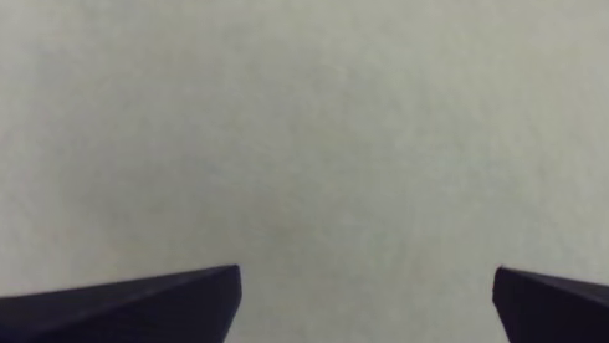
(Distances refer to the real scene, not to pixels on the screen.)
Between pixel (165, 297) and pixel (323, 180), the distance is 15 cm.
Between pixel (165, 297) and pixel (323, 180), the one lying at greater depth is pixel (323, 180).
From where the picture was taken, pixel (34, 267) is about 16 cm away.
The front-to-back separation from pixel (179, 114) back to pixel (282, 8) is 3 cm.
